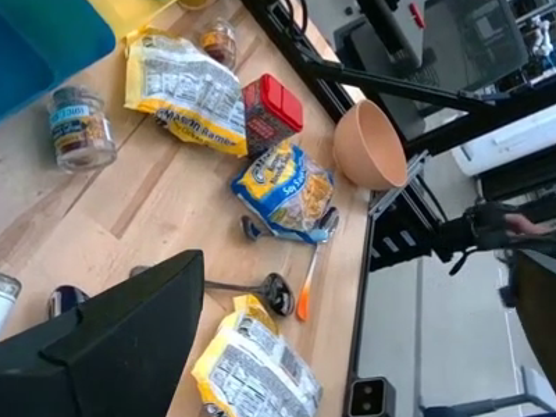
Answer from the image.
- Which way would a fan aimed from the spice jar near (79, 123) at the ramen packet near (282, 186) push the air, left or right as seen by the camera?
- Right.
- Suppose wrapping paper unrolled sideways across the frame reached the spice jar first and the ramen packet near (282, 186) second. Which edge, left or right, did it start at?
- Left.
- For the spice jar and the ramen packet near (282, 186) to be equally far from the camera by moving only the ramen packet near (282, 186), should the ramen packet near (282, 186) go toward the camera or away from the camera?
- Toward the camera.
- Pulled directly away from the camera, would the ramen packet near (282, 186) lead the way ahead of the spice jar?
- Yes.
- If the photo is trimmed a little at a time from the top, which of the spice jar or the ramen packet near (282, 186) gets cut off first?
- The spice jar.
